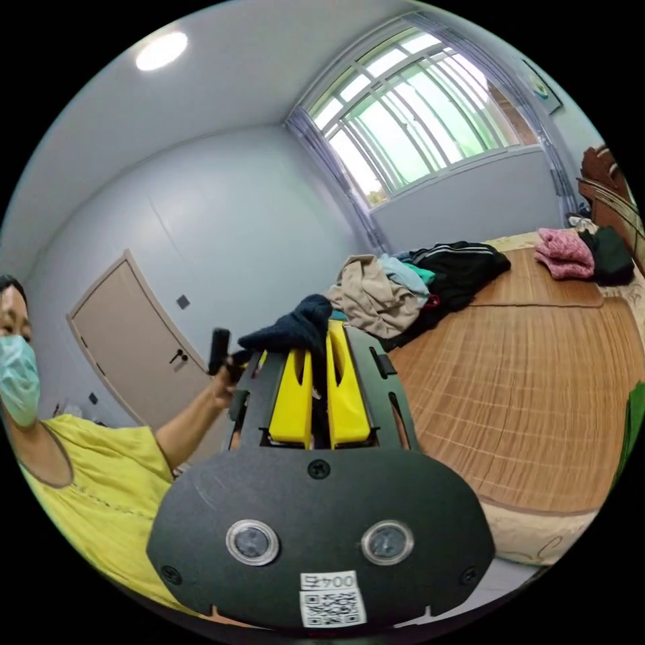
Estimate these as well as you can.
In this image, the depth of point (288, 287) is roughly 2.18 m.
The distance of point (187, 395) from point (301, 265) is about 1.99 m.
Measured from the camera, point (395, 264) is 0.93 m away.
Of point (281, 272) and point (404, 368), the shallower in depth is point (404, 368).
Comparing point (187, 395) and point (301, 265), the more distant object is point (301, 265).
